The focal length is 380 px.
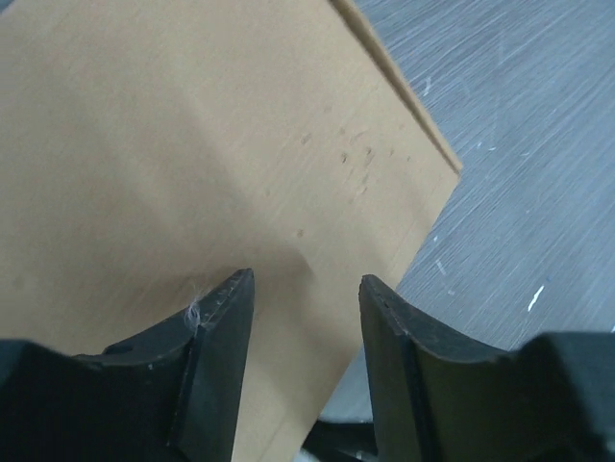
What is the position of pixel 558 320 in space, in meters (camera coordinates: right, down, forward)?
(0.270, 0.095, 0.400)

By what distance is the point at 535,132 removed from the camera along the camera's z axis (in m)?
0.336

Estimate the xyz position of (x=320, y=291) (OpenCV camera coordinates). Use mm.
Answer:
(5, 25, 159)

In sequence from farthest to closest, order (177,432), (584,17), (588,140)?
(588,140)
(584,17)
(177,432)

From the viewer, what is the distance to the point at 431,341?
3.16 inches

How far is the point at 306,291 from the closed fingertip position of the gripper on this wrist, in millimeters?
10

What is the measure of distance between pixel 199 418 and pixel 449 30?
289mm

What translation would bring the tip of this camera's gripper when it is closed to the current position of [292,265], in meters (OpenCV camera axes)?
(-0.004, -0.004, 0.003)

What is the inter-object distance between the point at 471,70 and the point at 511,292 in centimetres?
20.0

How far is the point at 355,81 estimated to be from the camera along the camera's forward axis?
0.529 feet

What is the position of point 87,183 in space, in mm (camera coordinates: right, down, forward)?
(-70, -16, 118)

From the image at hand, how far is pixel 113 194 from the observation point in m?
0.121

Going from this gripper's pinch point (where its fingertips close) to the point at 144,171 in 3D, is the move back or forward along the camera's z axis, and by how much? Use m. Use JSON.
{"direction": "back", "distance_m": 0.025}

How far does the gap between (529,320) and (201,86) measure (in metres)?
0.379

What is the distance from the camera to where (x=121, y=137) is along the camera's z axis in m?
0.122

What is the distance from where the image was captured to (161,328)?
0.089m

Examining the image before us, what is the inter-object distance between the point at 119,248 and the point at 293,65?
3.68 inches

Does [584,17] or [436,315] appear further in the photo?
[584,17]

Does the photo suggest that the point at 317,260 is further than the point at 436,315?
No

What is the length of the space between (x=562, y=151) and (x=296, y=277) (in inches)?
13.49

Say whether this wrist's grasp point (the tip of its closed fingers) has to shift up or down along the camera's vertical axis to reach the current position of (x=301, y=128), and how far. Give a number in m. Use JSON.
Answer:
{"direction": "up", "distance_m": 0.059}

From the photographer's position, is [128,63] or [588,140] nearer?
[128,63]

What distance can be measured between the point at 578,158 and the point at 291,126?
1.205ft

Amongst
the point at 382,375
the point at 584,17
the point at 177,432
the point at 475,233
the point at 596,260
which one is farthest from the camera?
the point at 596,260

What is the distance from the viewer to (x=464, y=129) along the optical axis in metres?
0.287

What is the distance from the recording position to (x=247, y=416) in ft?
0.502

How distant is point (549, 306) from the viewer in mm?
386
